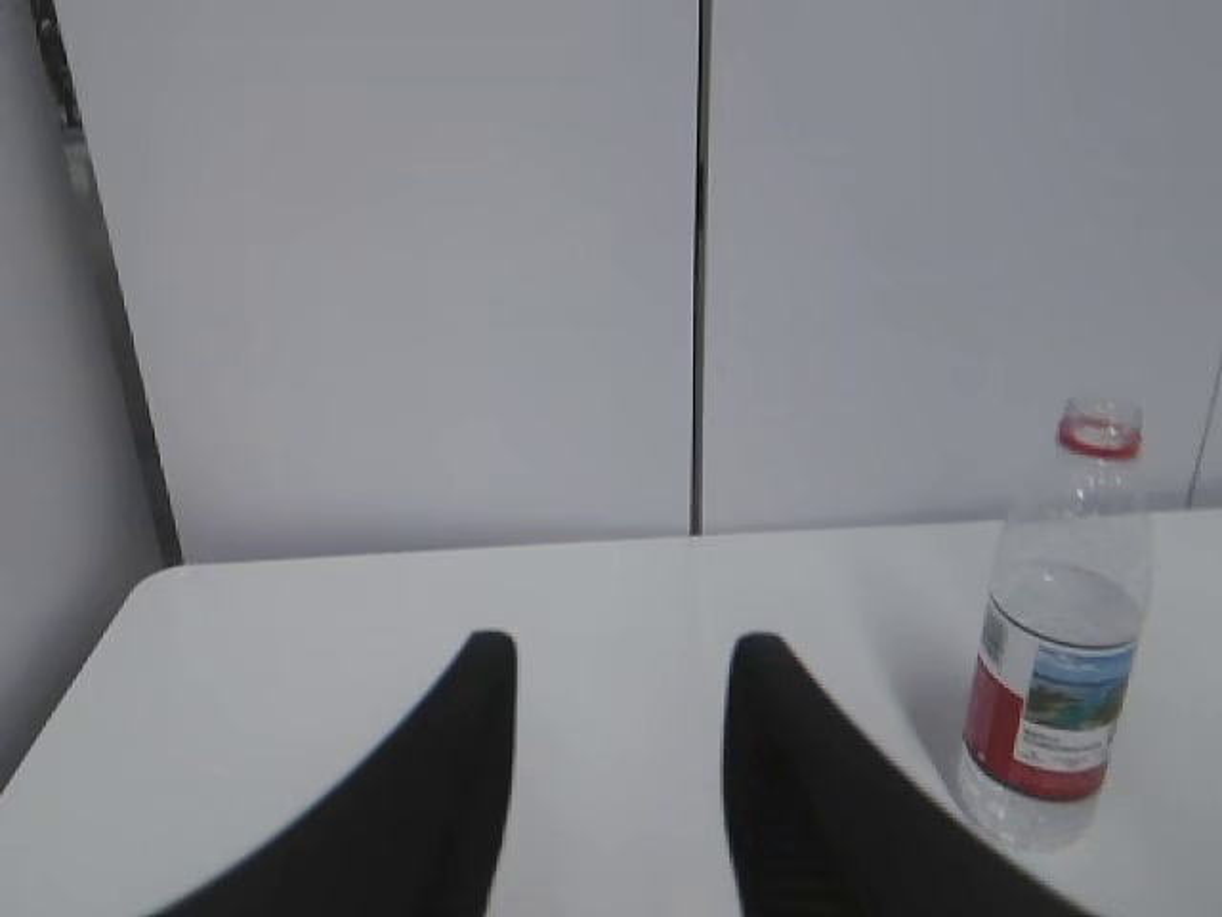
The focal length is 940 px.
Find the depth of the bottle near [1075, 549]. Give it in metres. 0.396 metres
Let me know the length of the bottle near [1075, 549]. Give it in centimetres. 21.2 centimetres
